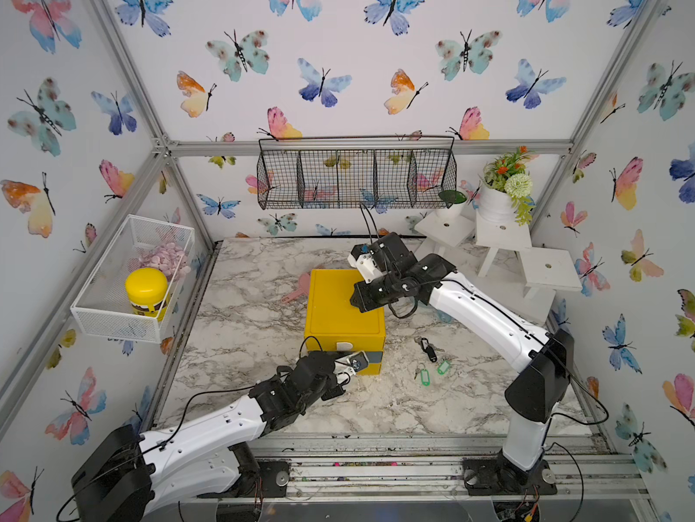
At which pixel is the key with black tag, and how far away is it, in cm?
(431, 350), 96.0 cm
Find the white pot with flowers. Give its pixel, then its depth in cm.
(506, 195), 86.6 cm
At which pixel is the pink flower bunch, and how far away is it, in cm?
(170, 258), 70.4 cm
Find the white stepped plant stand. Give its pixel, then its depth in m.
(492, 236), 0.940 m
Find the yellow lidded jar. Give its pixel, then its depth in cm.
(147, 289), 64.2 cm
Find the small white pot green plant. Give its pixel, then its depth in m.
(451, 201), 1.036 m
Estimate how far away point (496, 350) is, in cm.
51.7
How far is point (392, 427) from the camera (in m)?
0.831
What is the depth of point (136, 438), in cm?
44.5
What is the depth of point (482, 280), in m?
1.105
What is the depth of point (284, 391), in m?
0.623
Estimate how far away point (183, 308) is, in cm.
110.7
